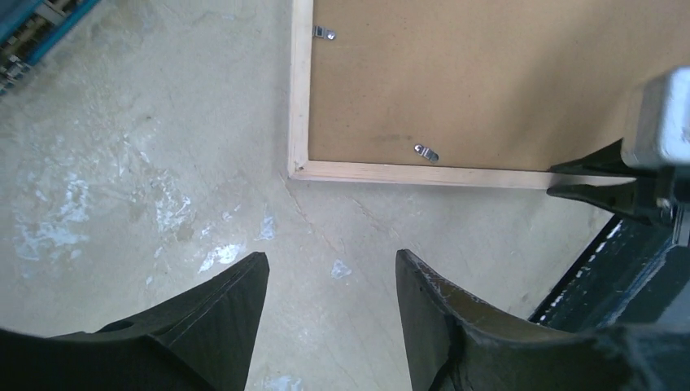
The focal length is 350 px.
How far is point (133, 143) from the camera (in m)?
0.25
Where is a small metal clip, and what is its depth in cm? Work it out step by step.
Position in the image: (425, 152)
Edges: (414, 146), (437, 159)
Size in pixels = √((437 − 414)² + (159 − 146)²) = 26 px
Physical size ≈ 2.3 cm
Distance from the camera = focal length × physical size ÷ size in pixels = 350 × 2.3 ÷ 26 = 31.0 cm
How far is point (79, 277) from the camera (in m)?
0.25
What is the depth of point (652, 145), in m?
0.15
